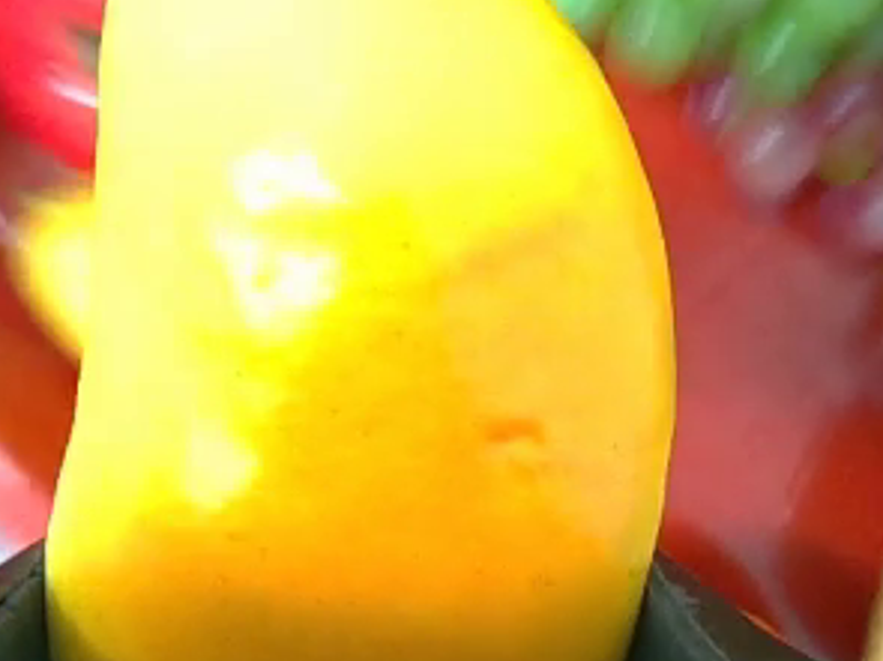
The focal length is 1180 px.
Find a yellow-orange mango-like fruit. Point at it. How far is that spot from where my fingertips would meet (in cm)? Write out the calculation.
Where the fingertips would meet: pixel (346, 559), depth ≈ 14.9 cm
Yellow-orange mango-like fruit: pixel (351, 423), depth ≈ 10.0 cm
Ahead = object depth - fingertip depth = 10.0 - 14.9 = -4.9 cm
Right of the fingertips ≈ 0.2 cm
Down from the fingertips ≈ -1.8 cm
Distance = sqrt(ahead^2 + right^2 + down^2) = sqrt((-4.9)^2 + 0.2^2 + (-1.8)^2) = 5.2 cm
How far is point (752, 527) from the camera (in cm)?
29.6
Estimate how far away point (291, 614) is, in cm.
10.5
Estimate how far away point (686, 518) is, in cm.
29.7
